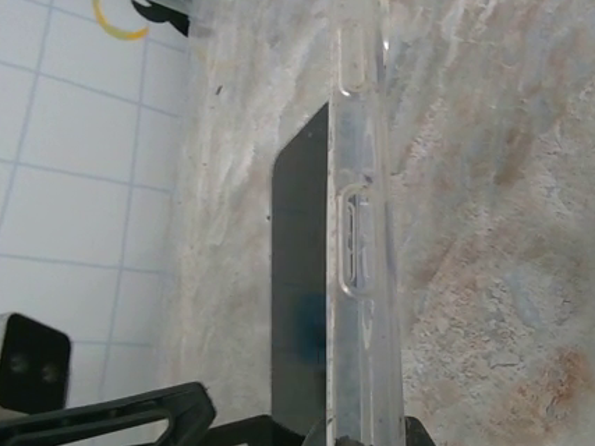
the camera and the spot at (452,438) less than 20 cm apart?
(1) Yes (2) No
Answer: (1)
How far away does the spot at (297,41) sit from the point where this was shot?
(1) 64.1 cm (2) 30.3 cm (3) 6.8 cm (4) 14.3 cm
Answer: (2)
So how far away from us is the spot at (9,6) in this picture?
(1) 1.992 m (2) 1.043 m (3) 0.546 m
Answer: (3)
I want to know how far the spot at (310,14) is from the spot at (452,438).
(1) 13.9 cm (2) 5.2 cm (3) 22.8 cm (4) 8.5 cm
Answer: (3)
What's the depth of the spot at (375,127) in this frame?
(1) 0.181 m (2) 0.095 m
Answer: (2)
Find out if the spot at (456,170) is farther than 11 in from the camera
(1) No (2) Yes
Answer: (1)
